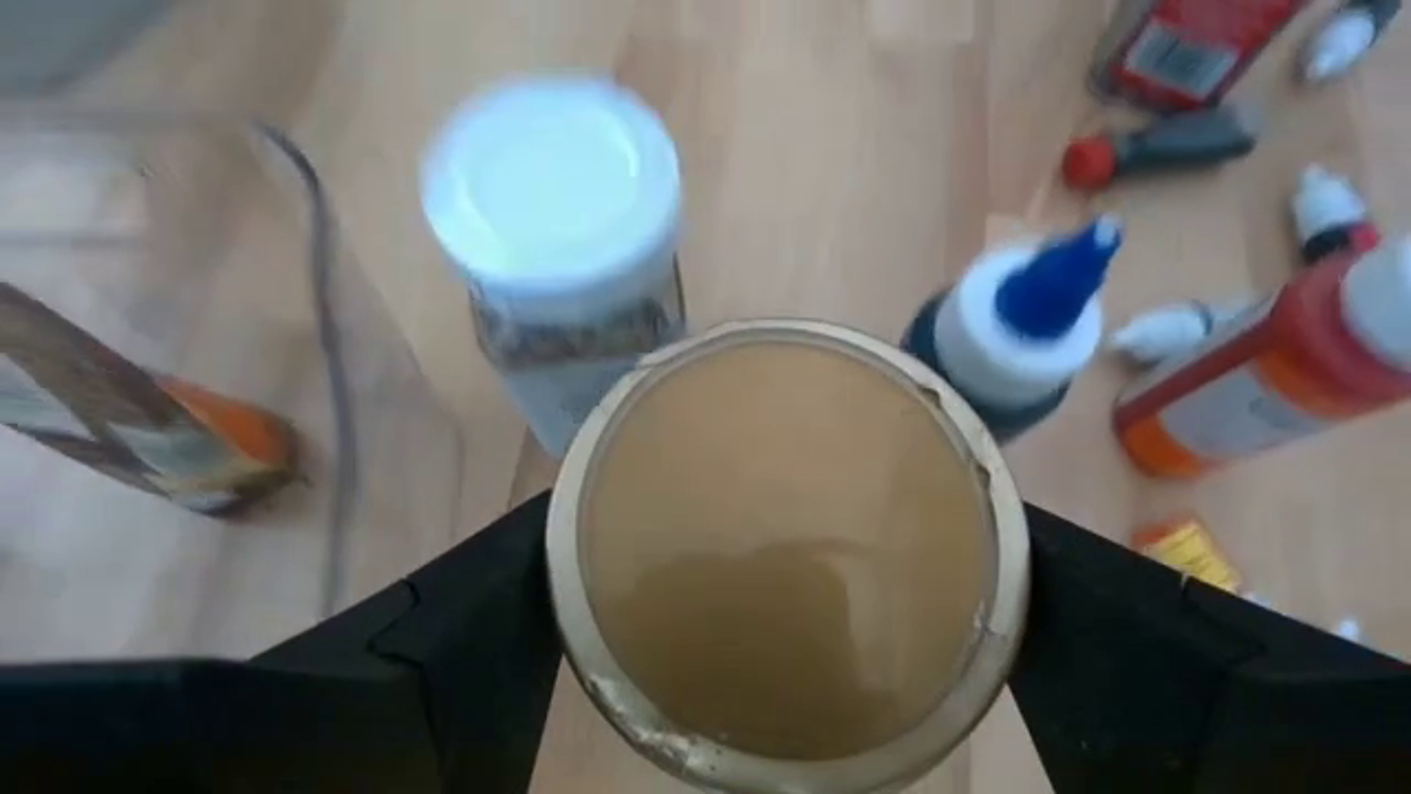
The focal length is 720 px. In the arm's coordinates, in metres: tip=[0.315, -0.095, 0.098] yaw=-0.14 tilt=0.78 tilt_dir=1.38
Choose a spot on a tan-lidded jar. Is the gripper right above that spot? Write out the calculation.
Tan-lidded jar: pixel (785, 550)
Where the gripper would land: (777, 527)
Gap right in the picture ≈ -0.002 m
Gap up in the picture ≈ -0.008 m
Picture right, in the arm's axes = (cos(yaw), sin(yaw)) = (cos(-0.14), sin(-0.14)) = (0.990, -0.140)
Picture up, in the arm's axes = (-sin(yaw), cos(yaw)) = (0.140, 0.990)
Move = gap right * picture right + gap up * picture up = -0.002 * (0.990, -0.140) + (-0.008) * (0.140, 0.990) = (-0.003, -0.008) m
Goal = tip + move = (0.315, -0.095) + (-0.003, -0.008) = (0.312, -0.103) m
Distance to move = sqrt((-0.003)^2 + (-0.008)^2) = 0.009 m
Lined up (within 0.02 m)? 0.009 < 0.02, so yes
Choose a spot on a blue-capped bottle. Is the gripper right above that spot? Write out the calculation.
Blue-capped bottle: pixel (1026, 331)
Where the gripper would land: (777, 527)
Gap right in the picture ≈ 0.046 m
Gap up in the picture ≈ 0.036 m
Picture right, in the arm's axes = (cos(yaw), sin(yaw)) = (cos(-0.14), sin(-0.14)) = (0.990, -0.140)
Picture up, in the arm's axes = (-sin(yaw), cos(yaw)) = (0.140, 0.990)
Move = gap right * picture right + gap up * picture up = 0.046 * (0.990, -0.140) + 0.036 * (0.140, 0.990) = (0.051, 0.029) m
Goal = tip + move = (0.315, -0.095) + (0.051, 0.029) = (0.366, -0.066) m
Distance to move = sqrt(0.051^2 + 0.029^2) = 0.059 m
Lined up (within 0.02 m)? 0.059 >= 0.02, so no
